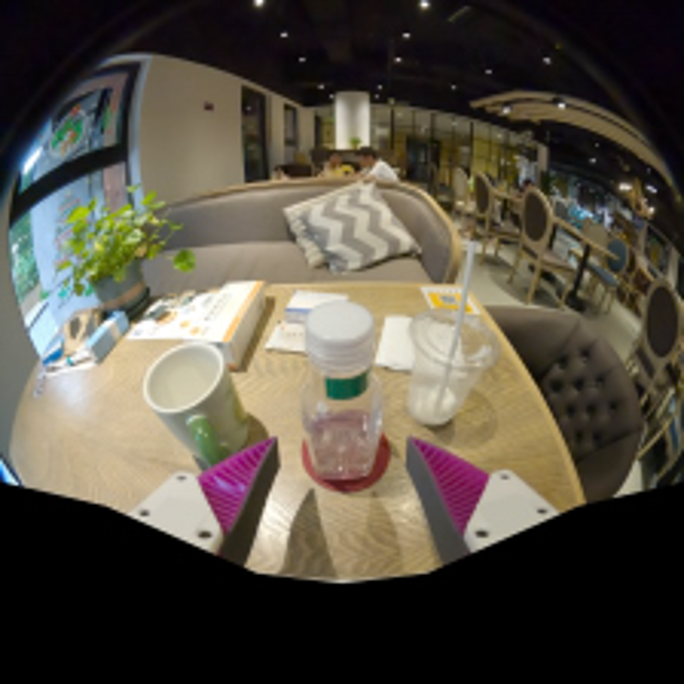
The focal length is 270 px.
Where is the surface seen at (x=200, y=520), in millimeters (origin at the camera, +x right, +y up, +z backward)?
(-50, -63, -66)

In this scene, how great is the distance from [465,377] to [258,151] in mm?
4465

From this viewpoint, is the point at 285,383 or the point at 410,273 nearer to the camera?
the point at 285,383

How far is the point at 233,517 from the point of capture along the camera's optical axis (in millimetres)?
75

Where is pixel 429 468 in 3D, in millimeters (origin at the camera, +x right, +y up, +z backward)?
(42, -61, -113)

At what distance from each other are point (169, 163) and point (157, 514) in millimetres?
2333

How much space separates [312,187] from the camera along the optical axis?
1.202 m

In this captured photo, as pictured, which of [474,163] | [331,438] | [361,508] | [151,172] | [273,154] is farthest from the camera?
[474,163]

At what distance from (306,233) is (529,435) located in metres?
1.161

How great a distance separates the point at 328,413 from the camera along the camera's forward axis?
0.165m

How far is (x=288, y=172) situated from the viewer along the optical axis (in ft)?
10.192

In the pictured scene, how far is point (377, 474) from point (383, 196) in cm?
125.7

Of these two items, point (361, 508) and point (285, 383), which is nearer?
point (361, 508)

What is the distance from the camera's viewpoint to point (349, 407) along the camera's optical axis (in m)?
0.164

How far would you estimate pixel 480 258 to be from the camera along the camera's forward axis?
2.567m

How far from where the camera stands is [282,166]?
3.051 meters

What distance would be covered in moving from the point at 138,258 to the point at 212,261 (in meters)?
0.764

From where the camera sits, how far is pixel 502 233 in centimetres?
217.6

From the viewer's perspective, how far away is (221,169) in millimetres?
2206

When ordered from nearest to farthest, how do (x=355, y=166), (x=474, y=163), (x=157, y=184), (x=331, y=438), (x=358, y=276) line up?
(x=331, y=438)
(x=358, y=276)
(x=157, y=184)
(x=355, y=166)
(x=474, y=163)

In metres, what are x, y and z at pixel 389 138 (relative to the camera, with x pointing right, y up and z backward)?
(1.011, 4.367, -4.460)

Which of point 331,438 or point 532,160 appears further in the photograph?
point 532,160

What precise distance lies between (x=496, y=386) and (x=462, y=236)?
11.609 feet
